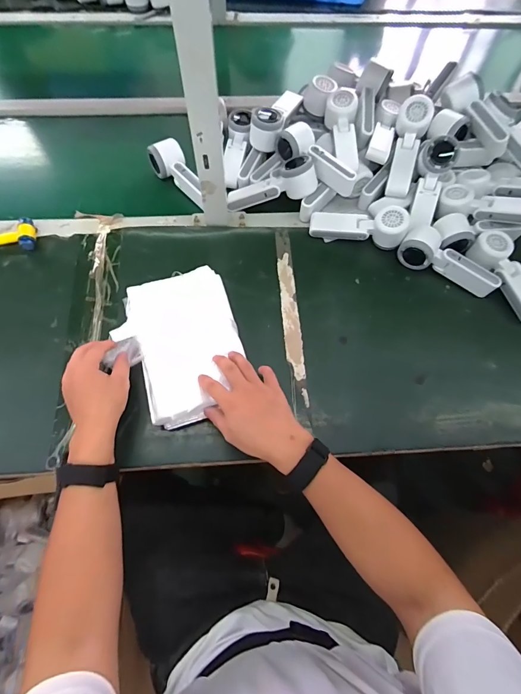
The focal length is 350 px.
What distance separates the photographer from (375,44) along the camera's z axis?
4.759 feet

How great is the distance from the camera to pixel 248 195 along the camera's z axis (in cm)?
63.6

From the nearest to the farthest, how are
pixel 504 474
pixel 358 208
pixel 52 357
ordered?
1. pixel 52 357
2. pixel 358 208
3. pixel 504 474

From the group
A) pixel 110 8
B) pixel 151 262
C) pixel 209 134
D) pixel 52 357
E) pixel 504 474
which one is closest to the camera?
pixel 209 134

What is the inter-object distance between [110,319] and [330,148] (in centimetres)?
50.2

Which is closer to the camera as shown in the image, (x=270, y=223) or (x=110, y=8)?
(x=270, y=223)

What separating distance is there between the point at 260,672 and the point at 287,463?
22.2 cm

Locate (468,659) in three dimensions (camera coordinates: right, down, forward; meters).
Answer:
(0.164, 0.246, 0.277)

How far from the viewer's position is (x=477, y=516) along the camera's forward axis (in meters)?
0.989

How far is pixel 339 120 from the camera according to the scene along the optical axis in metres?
0.649

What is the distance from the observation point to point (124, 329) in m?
0.504

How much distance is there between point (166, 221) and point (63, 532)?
509 mm

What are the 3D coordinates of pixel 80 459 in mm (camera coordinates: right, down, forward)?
(-208, 130, 409)

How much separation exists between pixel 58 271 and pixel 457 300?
2.233 ft

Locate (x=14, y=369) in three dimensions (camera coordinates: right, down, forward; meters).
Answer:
(-0.373, 0.035, 0.536)

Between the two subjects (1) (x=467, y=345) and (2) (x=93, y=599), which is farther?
(1) (x=467, y=345)

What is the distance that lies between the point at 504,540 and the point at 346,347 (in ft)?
1.752

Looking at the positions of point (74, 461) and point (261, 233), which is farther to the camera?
point (261, 233)

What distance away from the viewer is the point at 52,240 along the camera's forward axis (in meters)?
0.622

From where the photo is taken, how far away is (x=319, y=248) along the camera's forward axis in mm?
635

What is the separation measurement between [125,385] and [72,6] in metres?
1.088

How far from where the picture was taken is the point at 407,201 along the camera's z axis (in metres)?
0.649

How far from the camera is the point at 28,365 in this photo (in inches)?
21.23
